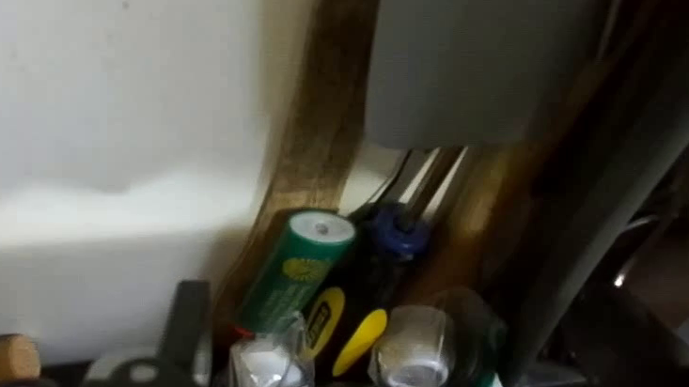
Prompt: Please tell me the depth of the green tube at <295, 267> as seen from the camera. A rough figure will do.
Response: Around 24 cm.

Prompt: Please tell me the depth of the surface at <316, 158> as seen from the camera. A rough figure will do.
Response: Around 21 cm.

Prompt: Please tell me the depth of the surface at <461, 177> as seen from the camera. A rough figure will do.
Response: Around 23 cm.

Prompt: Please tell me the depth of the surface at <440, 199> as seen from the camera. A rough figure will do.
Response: Around 24 cm.

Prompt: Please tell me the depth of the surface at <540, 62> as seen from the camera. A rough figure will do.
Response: Around 18 cm.

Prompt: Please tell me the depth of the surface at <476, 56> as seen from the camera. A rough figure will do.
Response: Around 17 cm.

